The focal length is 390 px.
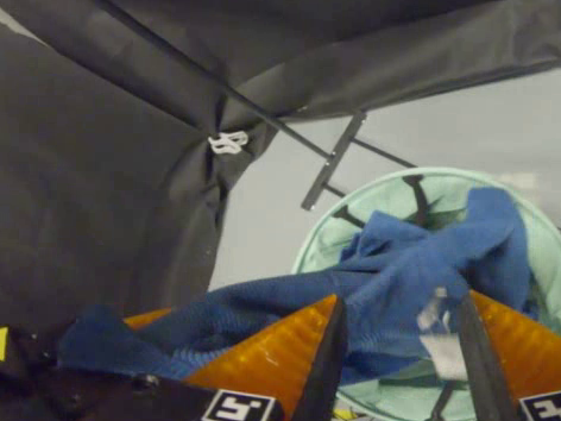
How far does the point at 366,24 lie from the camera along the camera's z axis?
0.784 m

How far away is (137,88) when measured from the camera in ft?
2.558

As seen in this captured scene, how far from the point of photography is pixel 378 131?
113.7 cm

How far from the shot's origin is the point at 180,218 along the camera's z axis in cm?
122.0

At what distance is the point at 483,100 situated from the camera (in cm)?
94.9

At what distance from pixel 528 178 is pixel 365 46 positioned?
0.599 metres

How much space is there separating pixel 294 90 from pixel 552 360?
1020 millimetres

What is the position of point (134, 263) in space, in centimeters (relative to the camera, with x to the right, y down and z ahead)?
(-48.6, 20.5, 117.1)

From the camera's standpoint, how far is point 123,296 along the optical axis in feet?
3.754

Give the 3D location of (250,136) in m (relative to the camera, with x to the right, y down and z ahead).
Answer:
(-0.087, -0.221, 1.007)

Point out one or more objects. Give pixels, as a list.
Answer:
- hamper (554, 286)
- blue garment (399, 274)

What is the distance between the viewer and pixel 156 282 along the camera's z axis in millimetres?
1230

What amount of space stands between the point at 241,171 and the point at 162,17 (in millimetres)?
535

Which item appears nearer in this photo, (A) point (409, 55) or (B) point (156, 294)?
(A) point (409, 55)

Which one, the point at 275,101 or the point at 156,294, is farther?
the point at 156,294

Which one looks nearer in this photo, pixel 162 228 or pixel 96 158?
pixel 96 158

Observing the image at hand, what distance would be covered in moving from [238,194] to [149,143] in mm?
394

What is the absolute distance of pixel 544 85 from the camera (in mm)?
834
